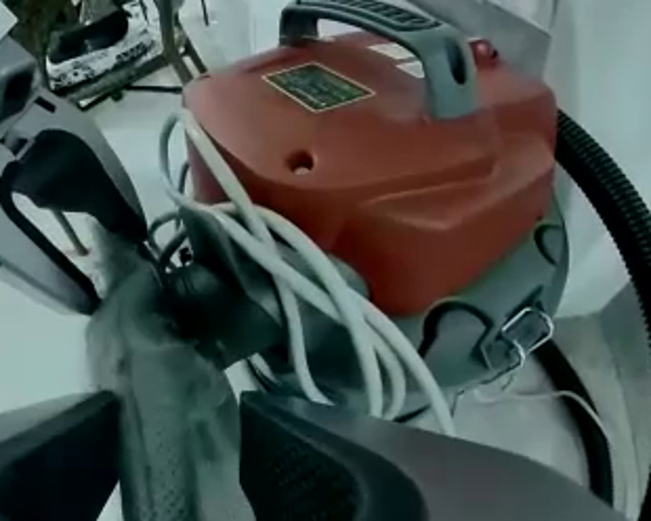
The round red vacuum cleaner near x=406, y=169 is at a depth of 0.134 metres.
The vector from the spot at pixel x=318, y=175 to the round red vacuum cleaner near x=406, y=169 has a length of 0.037 metres.
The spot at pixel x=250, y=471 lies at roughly 0.091 metres from the camera.
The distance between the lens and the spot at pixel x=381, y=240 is 0.140 metres.
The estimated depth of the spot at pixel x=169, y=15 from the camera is 0.380 metres.
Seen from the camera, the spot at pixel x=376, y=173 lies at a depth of 0.131 metres.
